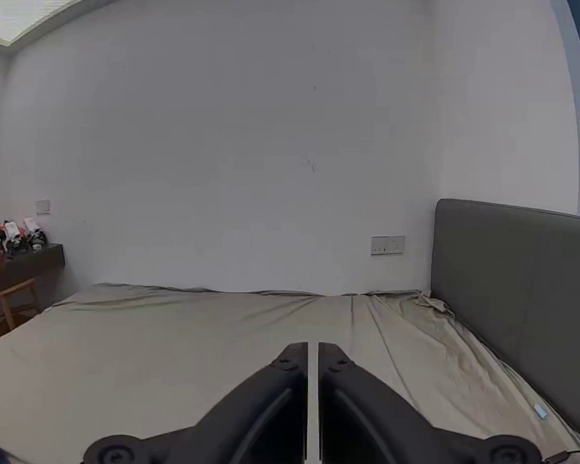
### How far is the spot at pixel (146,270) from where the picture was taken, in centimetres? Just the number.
145.4

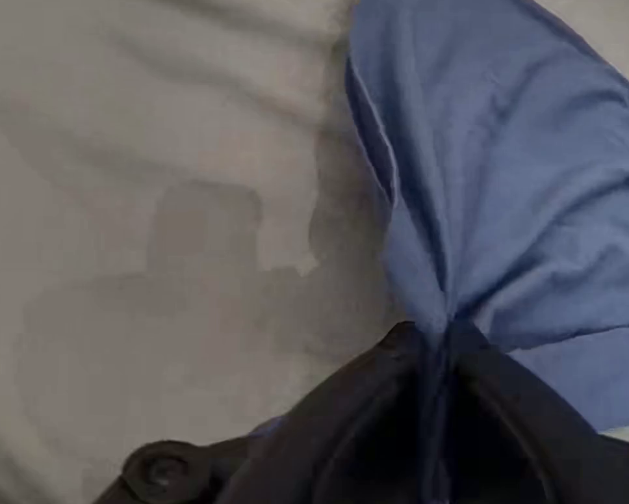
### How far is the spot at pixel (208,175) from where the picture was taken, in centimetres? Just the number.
18.2

